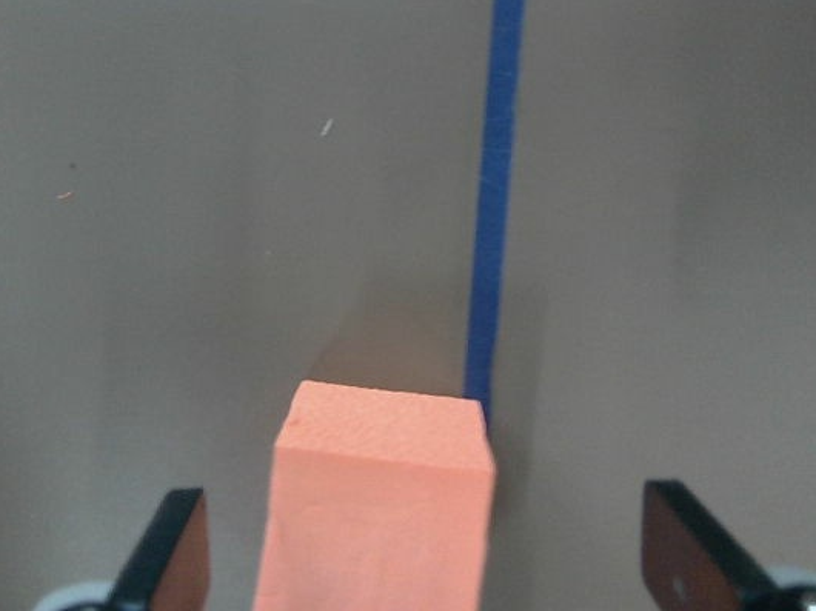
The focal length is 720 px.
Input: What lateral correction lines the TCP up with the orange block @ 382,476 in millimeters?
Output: 8 to the left
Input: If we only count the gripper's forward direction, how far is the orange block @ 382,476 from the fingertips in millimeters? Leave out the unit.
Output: 13
